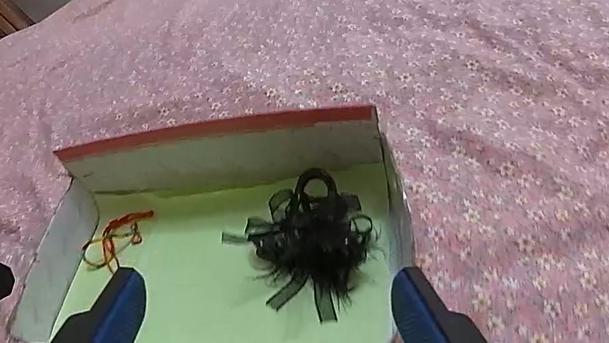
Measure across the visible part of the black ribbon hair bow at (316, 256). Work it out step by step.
Real size ≈ 8.8 cm
Endpoints: (271, 196), (348, 299)
Size in the image = √((348 - 271)² + (299 - 196)²) = 129 px
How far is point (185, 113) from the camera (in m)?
0.47
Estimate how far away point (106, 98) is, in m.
0.57
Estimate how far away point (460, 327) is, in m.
0.08
